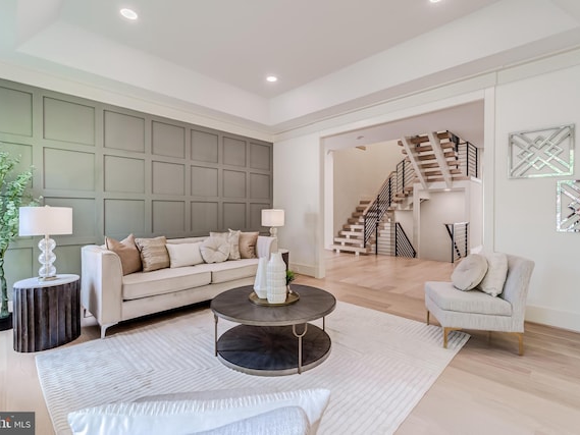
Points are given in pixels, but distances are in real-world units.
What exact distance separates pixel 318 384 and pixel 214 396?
130cm

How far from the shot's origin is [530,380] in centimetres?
211

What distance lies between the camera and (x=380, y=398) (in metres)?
1.91

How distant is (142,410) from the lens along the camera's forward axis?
0.60 m

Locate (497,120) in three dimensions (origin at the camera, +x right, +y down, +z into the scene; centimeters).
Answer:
(251, -117, 342)

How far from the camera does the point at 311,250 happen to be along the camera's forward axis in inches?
218

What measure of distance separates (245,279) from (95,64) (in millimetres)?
3295

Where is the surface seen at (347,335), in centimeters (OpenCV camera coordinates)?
(58, 120, 288)

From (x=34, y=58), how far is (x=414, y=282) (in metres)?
6.12

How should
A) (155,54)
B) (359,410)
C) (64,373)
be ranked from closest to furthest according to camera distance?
(359,410)
(64,373)
(155,54)

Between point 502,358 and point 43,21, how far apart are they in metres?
5.45

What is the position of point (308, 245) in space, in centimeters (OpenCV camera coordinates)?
(36, 54, 558)

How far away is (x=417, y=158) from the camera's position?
7942mm

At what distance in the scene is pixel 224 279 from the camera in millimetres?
3777

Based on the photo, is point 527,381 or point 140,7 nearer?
point 527,381

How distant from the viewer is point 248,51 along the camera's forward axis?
375cm

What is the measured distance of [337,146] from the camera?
7.40 metres

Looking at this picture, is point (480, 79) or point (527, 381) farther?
point (480, 79)

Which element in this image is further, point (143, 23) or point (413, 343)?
point (143, 23)

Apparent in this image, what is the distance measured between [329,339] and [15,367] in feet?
8.53

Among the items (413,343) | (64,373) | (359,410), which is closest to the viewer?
(359,410)

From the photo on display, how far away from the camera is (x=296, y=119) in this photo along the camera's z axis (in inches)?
203

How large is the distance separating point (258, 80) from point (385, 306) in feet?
12.8
